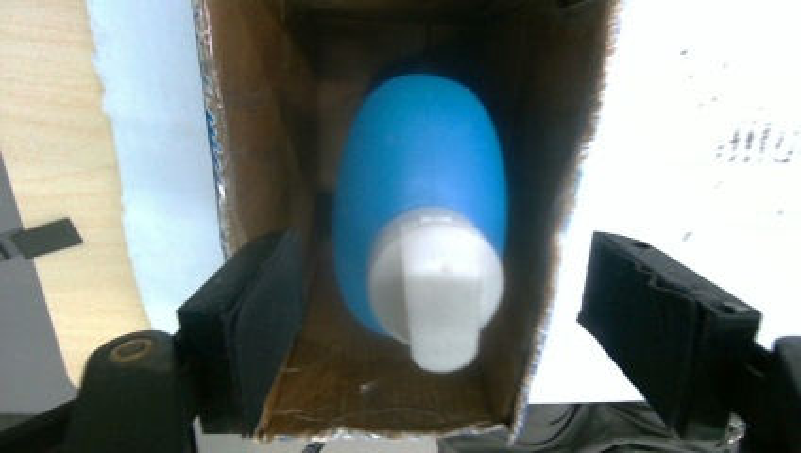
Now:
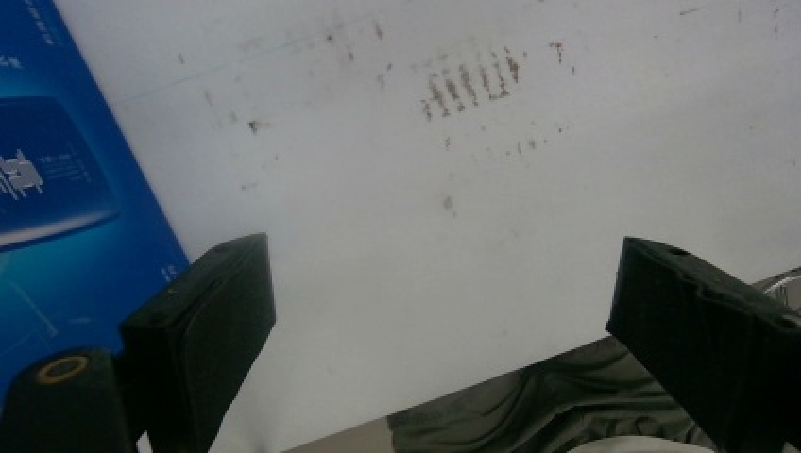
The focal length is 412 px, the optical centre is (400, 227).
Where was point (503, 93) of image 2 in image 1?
[785, 159]
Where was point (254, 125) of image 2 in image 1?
hidden
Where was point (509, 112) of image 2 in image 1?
[780, 177]
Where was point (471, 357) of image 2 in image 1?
[625, 375]
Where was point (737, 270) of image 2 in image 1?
out of view
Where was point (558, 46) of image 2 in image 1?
out of view
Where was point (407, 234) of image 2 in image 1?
hidden
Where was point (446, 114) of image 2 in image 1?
[732, 159]
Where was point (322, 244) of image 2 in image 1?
hidden
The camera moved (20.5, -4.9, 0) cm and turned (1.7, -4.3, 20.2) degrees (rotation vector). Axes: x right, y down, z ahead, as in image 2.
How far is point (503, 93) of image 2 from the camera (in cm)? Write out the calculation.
Same point in image 1: (785, 159)
Lens distortion: small
With the camera's turn undone = (785, 159) rotated by (-1.7, 4.3, -20.2) degrees = (793, 24)
Shift in x = 793 − 503 = 290 px
Pixels from centre = 793 − 400 = 393 px
Depth = (focal length × move right − pixels from centre × move ahead) / shift = (412 × 20.5 − 393 × 0) / 290 = (8446 − 0) / 290 = 8446 / 290 = 29.1 cm
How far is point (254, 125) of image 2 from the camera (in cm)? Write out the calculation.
Same point in image 1: hidden, so can't triangulate
Depth ≈ 27.3 cm
